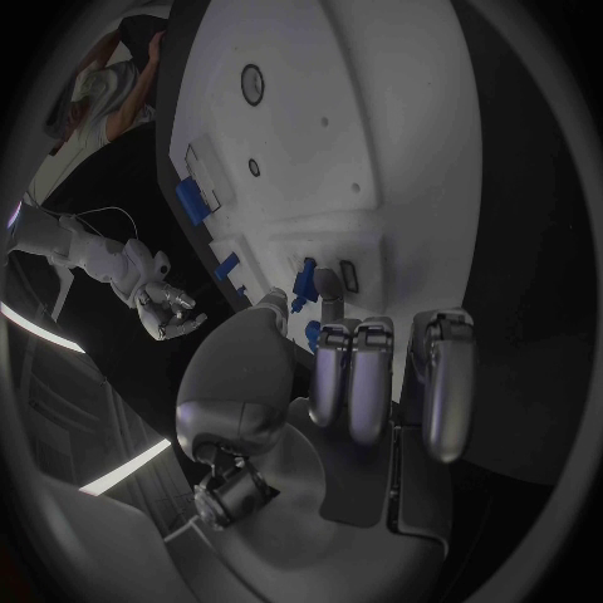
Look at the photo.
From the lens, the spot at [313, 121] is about 2.7 inches away.
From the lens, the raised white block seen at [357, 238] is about 3.9 inches away.
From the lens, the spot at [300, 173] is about 3.7 inches away.
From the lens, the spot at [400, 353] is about 5.8 inches away.
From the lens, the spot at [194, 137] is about 5.6 inches away.
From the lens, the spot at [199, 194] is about 8.1 inches away.
